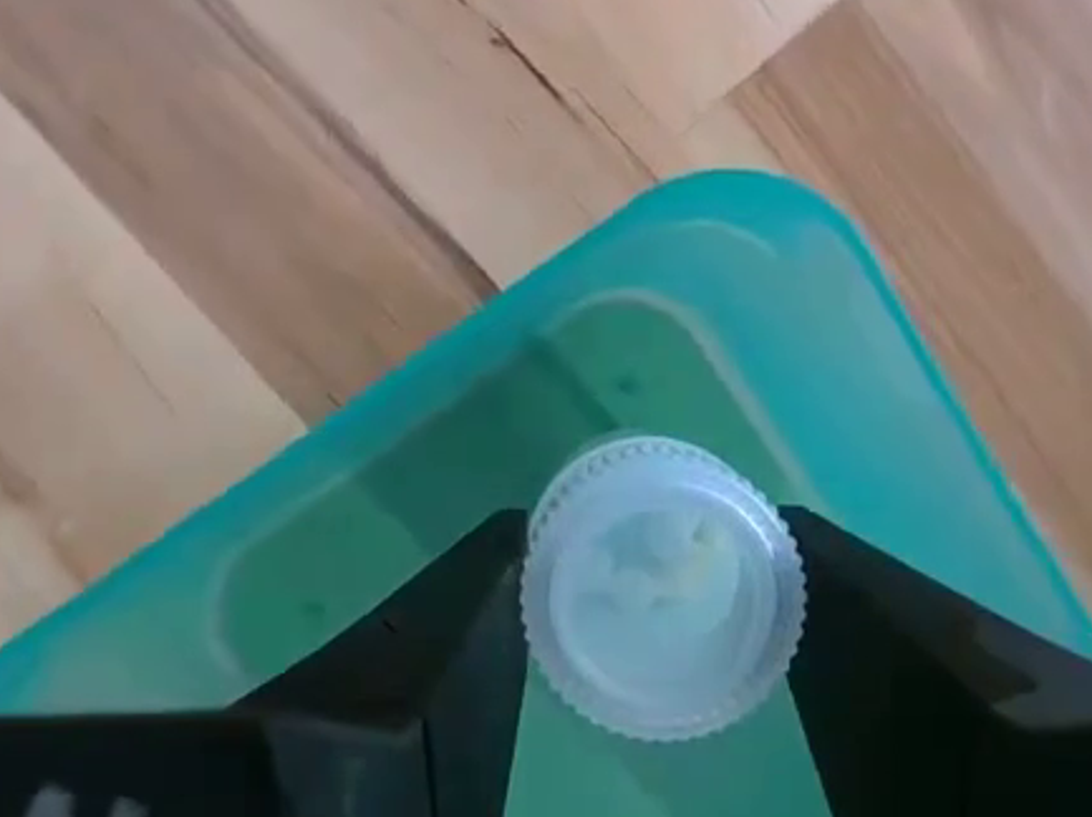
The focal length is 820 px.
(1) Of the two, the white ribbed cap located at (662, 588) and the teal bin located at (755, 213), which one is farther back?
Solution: teal bin
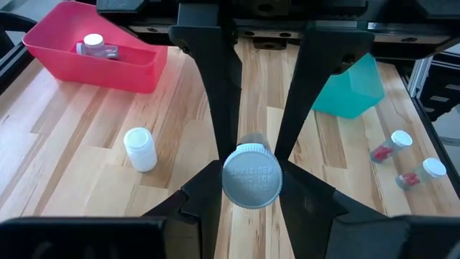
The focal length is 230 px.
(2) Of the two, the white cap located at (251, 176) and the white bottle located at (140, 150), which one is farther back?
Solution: white bottle
